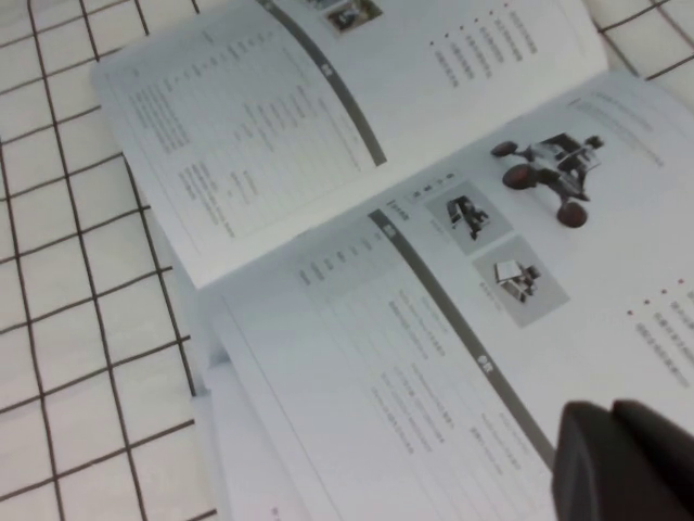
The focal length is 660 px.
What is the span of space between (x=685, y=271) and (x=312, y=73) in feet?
0.78

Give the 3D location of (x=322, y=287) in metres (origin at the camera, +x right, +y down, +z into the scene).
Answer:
(-0.012, 0.007, 0.352)

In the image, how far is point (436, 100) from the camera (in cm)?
39.6

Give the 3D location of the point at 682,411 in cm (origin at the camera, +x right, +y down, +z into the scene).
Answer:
(15.8, 6.4, 31.1)

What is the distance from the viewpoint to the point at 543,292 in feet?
1.11

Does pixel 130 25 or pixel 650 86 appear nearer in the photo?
pixel 650 86

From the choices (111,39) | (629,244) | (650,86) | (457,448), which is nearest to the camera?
(457,448)

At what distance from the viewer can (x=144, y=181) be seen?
38.1cm

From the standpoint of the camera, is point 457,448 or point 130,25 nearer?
point 457,448

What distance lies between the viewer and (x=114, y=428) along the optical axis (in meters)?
0.35

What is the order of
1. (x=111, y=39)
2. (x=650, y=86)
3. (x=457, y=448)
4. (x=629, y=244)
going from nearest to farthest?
1. (x=457, y=448)
2. (x=629, y=244)
3. (x=650, y=86)
4. (x=111, y=39)

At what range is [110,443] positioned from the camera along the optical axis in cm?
34.7

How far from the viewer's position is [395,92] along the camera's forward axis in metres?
0.40

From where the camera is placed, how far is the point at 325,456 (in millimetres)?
315

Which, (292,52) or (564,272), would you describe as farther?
(292,52)

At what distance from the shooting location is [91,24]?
0.49 metres

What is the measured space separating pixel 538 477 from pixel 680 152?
0.20 meters

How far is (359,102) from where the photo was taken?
1.290ft

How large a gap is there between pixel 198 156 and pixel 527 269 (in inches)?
7.74

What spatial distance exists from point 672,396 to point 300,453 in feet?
0.58

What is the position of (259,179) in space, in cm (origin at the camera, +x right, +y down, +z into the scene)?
(-5.0, -5.5, 38.2)

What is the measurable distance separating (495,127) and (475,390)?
17.0 cm

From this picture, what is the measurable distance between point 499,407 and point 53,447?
0.23m
